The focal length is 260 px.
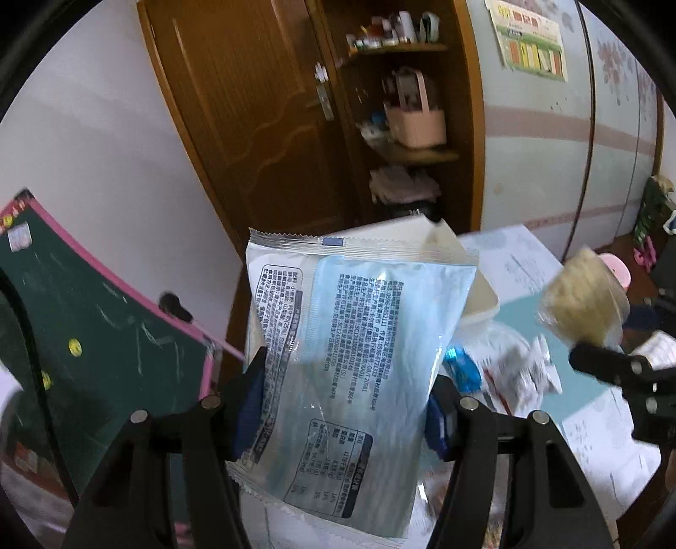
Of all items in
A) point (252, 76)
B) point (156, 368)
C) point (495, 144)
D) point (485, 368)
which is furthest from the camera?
point (252, 76)

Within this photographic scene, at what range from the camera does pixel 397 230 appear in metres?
0.472

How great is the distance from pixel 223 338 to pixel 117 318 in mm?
862

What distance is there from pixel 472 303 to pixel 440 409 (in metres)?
0.339

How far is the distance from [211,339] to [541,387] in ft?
2.372

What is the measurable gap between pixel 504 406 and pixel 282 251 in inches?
13.02

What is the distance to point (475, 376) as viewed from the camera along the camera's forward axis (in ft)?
0.958

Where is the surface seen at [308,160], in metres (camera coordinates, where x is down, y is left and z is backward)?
(-0.689, 0.151, -1.308)

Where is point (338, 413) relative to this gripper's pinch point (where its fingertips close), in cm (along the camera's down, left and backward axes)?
(1.0, -0.1, 4.6)

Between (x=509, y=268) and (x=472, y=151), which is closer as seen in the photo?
(x=509, y=268)

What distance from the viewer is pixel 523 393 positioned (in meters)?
0.234

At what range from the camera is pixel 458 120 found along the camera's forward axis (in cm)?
70.2

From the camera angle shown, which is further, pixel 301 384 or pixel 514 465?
pixel 301 384

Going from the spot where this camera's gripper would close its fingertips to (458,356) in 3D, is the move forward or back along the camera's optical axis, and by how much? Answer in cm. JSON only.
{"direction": "forward", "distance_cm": 19.6}

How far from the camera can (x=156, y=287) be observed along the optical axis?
2.675 ft

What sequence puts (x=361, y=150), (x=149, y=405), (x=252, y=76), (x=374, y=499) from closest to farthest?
(x=374, y=499), (x=149, y=405), (x=252, y=76), (x=361, y=150)

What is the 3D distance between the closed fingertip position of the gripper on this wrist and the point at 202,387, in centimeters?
57.1

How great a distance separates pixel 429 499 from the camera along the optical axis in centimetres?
21.4

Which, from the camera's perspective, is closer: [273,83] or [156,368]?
[156,368]

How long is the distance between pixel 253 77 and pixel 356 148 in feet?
2.234

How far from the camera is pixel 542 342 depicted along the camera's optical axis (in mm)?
265

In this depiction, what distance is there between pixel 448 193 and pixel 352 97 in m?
0.687

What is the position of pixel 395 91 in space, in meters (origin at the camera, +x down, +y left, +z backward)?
(-0.790, -0.241, -0.815)

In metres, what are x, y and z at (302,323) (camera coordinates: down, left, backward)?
(0.014, 0.013, -0.098)

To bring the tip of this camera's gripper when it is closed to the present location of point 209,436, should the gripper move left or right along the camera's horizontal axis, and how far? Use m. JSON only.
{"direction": "left", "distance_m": 0.034}

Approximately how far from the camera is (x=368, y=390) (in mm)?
86

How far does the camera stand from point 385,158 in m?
0.857
